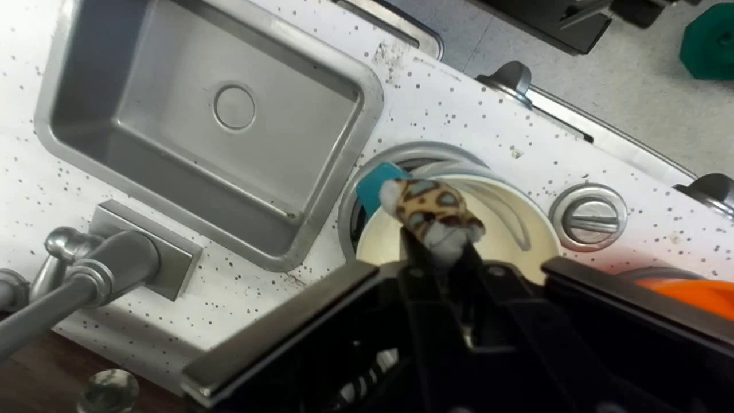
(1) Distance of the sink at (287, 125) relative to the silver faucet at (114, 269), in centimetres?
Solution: ~19.1 cm
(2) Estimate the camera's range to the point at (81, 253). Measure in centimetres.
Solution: ~32.9 cm
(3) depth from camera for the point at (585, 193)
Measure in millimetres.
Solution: ~315 mm
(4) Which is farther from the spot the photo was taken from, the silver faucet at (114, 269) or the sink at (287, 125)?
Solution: The sink
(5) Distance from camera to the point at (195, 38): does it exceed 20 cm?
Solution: Yes
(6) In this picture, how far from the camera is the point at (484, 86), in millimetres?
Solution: ~306 mm
